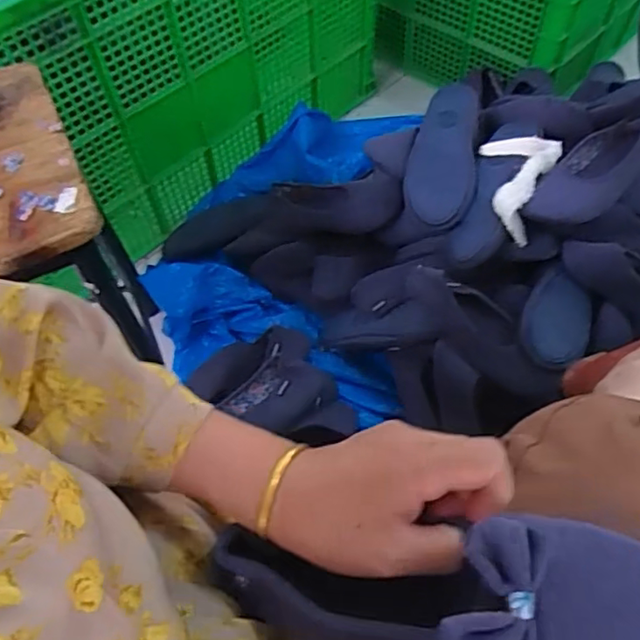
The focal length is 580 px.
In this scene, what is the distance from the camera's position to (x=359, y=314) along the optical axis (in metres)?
0.955

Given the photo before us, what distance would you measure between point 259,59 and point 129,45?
312mm

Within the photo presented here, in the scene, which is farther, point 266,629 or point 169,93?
point 169,93

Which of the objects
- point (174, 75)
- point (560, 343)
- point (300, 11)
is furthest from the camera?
point (300, 11)

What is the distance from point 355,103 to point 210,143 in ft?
1.476

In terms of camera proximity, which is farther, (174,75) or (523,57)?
(523,57)

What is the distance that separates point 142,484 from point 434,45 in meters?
1.328

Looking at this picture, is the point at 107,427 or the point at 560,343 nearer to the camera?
the point at 107,427

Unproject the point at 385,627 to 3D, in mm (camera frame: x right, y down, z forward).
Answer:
(31, 147, 276)

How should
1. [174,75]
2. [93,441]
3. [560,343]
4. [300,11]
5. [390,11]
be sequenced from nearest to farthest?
[93,441] → [560,343] → [174,75] → [300,11] → [390,11]

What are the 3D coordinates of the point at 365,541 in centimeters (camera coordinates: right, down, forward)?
(2.2, 10.7, 27.9)

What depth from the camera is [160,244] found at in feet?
3.943

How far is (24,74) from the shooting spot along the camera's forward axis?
666mm

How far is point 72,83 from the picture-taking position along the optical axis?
0.871 metres

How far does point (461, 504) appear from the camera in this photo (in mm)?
306

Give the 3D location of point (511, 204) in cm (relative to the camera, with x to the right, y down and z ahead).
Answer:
(26.1, -15.7, 78.4)

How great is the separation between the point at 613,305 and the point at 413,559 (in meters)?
0.704

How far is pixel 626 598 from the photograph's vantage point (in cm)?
25.0

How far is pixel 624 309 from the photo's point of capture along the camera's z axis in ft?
2.789

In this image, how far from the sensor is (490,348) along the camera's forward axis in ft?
2.688

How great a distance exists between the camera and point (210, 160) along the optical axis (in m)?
1.203

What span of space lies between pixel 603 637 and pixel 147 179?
1.023m

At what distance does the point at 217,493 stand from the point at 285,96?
1.098 metres
